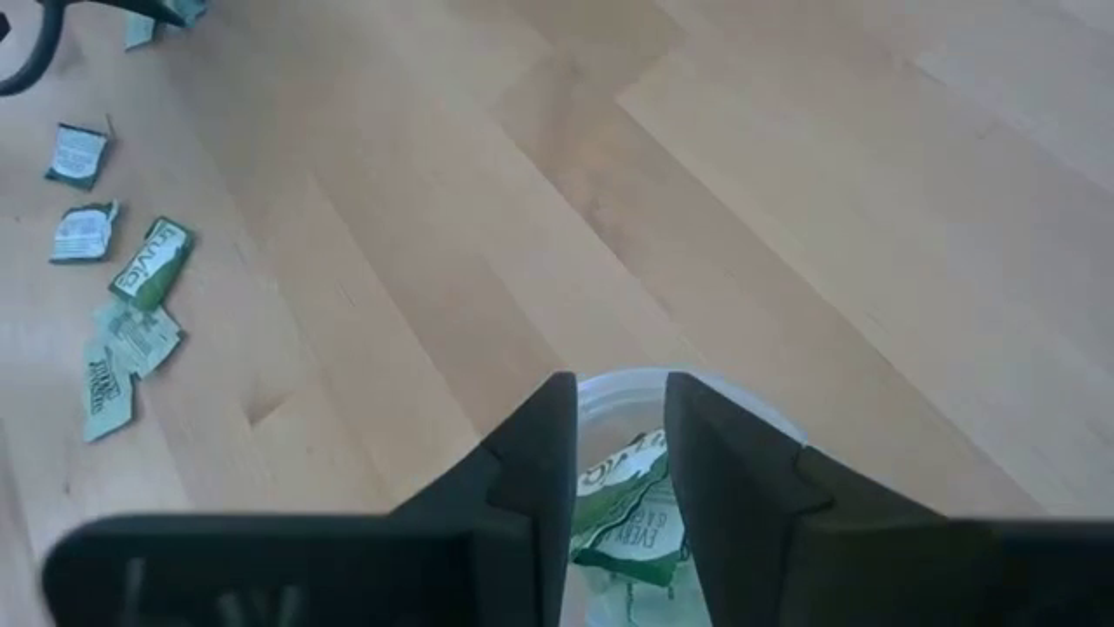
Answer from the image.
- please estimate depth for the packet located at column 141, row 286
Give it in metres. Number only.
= 0.315
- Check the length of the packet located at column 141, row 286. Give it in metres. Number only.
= 0.051
